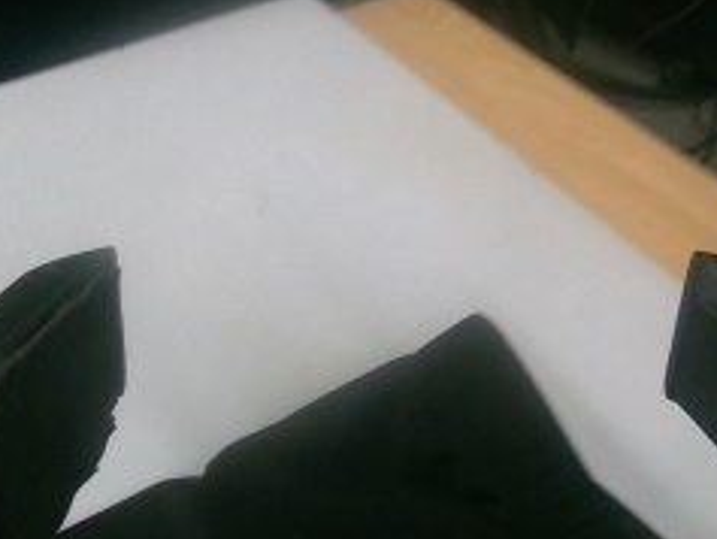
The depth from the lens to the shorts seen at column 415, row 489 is 7.4 in.
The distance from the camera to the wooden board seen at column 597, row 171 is 13.4 in.
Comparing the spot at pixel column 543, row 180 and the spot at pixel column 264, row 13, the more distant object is the spot at pixel column 264, row 13.
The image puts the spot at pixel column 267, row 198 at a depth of 11.4 in.
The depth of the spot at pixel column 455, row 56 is 15.6 in.
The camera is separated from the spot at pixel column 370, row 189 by 11.7 in.
